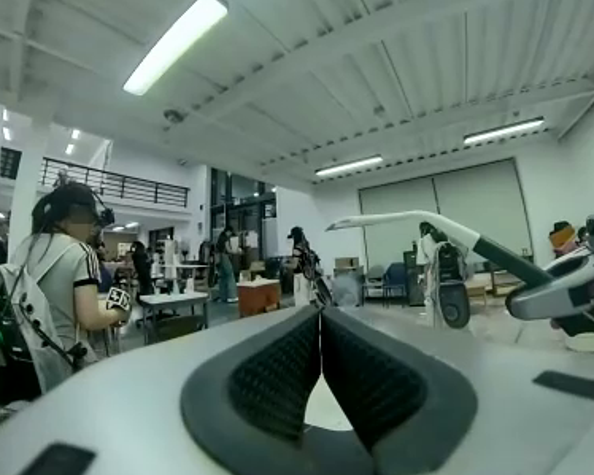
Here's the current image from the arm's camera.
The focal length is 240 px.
- For my depth test, please say which of the spot at (202, 153) and the spot at (401, 113) is the farther object.
- The spot at (202, 153)
- Please report the distance between the lens and the spot at (197, 210).
- 5.74 m
- Of the two, the spot at (200, 80) and the spot at (280, 38), which is closest to the camera?
- The spot at (280, 38)
- How long would a straight line from the spot at (437, 151) to the spot at (183, 331) be?
- 5.08 m
